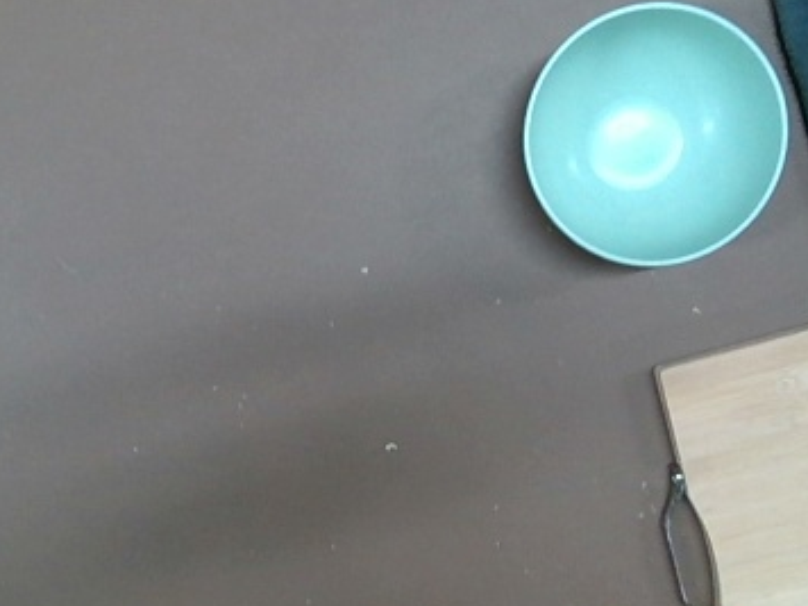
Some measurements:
<question>Of two statements, 'the mint-green bowl @ (657, 128) is left of the centre' and 'the mint-green bowl @ (657, 128) is right of the centre', which is false, the first or the second?
(A) the second (B) the first</question>
<answer>(B) the first</answer>
<question>Suppose the photo fades out column by column, beginning on the right. Is the mint-green bowl @ (657, 128) gone before the middle of the picture?
(A) no (B) yes</question>
<answer>(B) yes</answer>
